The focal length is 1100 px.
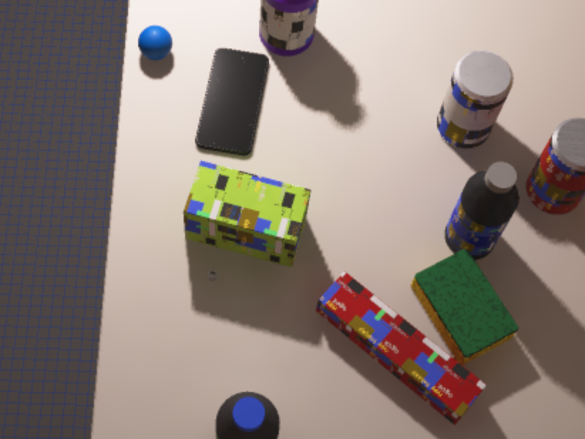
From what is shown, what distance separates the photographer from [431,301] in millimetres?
1204

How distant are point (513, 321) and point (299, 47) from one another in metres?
0.42

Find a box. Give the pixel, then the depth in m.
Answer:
[400, 348], 1.179 m

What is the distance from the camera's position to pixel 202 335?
120.9 centimetres

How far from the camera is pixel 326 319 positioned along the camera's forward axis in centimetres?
122.4

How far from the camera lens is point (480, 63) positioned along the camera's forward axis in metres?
1.23

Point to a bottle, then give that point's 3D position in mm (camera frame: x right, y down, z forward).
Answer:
(483, 211), at (200, -8, 1157)

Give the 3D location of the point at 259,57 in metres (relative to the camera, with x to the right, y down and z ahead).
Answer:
(-0.040, -0.200, 1.348)

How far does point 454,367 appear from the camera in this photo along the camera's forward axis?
1.18 metres

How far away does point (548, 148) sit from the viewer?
121.0cm

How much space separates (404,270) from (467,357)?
129 mm

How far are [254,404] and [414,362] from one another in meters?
0.21

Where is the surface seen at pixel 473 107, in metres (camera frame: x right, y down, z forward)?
(0.202, -0.125, 1.231)

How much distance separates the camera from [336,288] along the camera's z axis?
3.944 feet

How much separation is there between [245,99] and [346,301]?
0.952 feet

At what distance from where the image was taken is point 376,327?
1.19 m

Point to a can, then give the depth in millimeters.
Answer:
(474,99), 1215 millimeters

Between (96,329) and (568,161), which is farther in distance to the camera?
(96,329)
